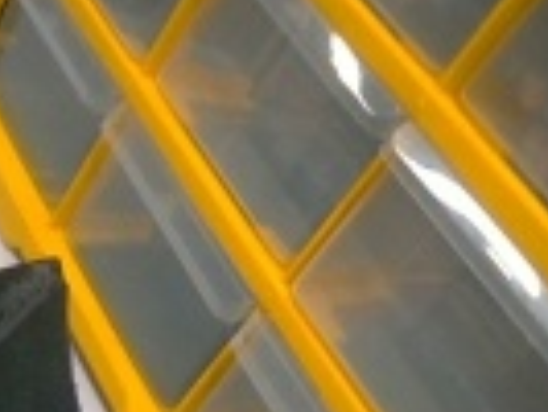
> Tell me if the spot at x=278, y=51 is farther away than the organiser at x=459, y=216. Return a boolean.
true
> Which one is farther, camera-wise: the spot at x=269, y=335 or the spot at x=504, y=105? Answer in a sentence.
It's the spot at x=269, y=335.
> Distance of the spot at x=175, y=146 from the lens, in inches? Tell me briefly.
Depth: 15.0in.
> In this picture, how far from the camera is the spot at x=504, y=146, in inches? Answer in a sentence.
It's roughly 11.1in from the lens.
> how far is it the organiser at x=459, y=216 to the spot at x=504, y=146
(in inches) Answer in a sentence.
They're about 1.1in apart.
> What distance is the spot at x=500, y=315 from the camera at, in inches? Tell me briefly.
Somewhere near 10.9in.
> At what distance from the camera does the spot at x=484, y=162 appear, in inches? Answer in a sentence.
I'd estimate 11.0in.
